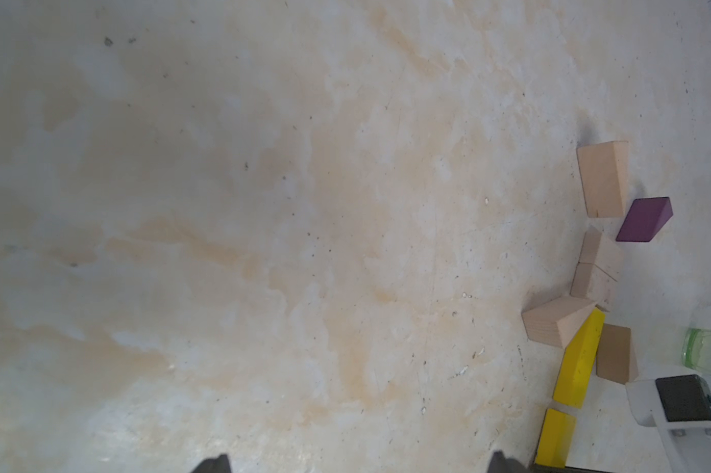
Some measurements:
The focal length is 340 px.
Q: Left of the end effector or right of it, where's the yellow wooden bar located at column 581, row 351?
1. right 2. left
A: 1
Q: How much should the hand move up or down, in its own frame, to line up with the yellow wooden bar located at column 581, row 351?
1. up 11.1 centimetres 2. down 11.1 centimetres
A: 2
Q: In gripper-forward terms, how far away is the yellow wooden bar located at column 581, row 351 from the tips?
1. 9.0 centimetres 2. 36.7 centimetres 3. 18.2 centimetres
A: 3
